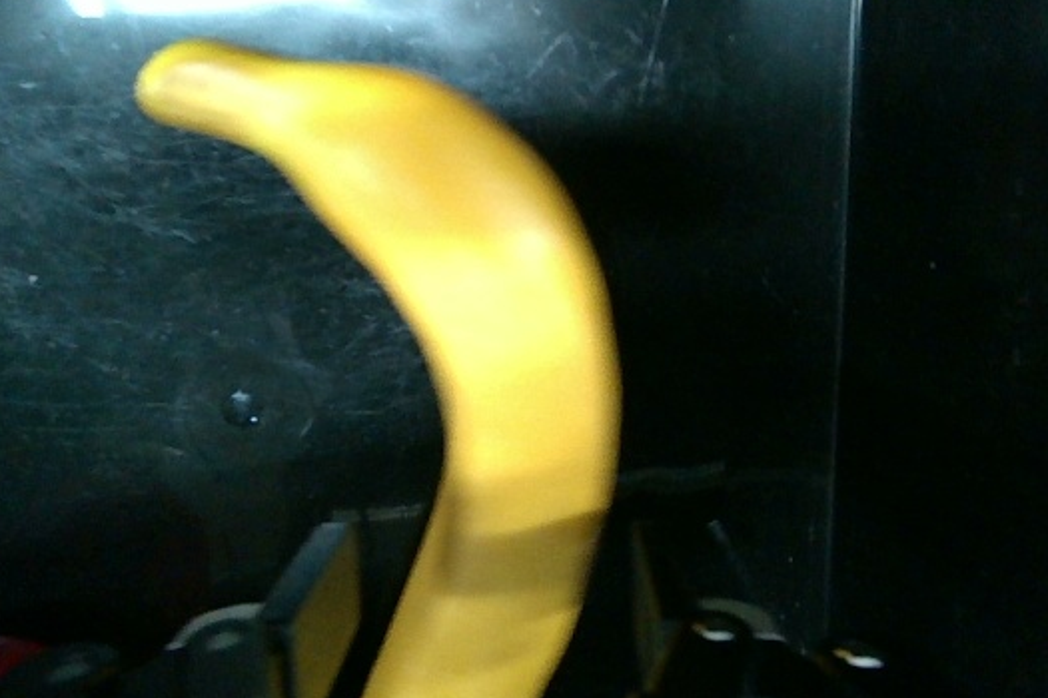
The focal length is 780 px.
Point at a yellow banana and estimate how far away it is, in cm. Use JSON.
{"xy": [454, 214], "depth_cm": 13.0}
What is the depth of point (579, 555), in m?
0.150
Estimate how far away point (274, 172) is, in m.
0.172
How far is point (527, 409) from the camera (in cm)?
13.9
